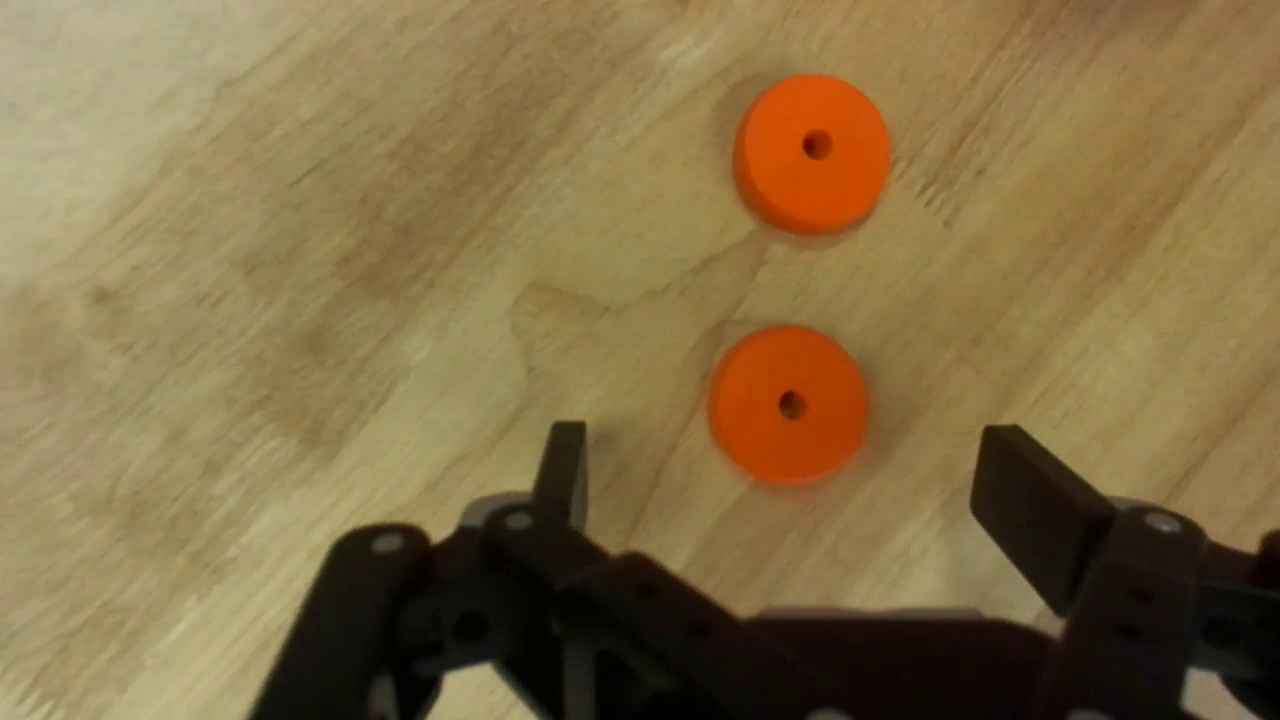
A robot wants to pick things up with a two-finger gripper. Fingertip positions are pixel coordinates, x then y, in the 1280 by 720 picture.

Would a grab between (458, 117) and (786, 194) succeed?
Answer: No

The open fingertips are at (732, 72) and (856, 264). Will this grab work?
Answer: Yes

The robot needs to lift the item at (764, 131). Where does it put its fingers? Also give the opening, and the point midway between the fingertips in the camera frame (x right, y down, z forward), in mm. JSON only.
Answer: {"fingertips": [[719, 73], [889, 249]], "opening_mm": 59, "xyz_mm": [39, -49, 178]}

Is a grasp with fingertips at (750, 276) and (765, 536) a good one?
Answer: Yes

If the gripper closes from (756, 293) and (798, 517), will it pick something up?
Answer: Yes

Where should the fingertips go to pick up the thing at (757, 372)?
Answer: [[779, 286], [780, 525]]

